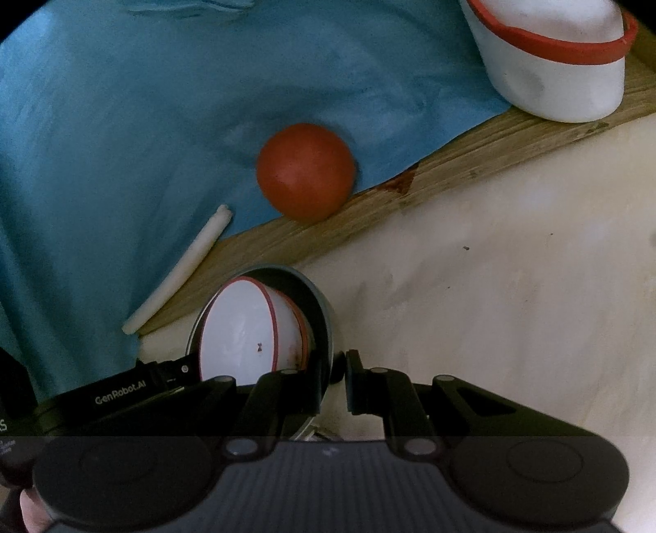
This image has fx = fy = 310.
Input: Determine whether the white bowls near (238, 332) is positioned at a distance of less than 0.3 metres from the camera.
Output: yes
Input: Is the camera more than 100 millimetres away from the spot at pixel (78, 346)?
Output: yes
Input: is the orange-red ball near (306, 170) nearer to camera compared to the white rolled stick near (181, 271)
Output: yes
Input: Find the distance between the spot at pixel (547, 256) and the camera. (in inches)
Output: 6.8 inches
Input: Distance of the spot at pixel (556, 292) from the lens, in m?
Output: 0.162 metres
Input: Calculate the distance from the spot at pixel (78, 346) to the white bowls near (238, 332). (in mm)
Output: 293 millimetres
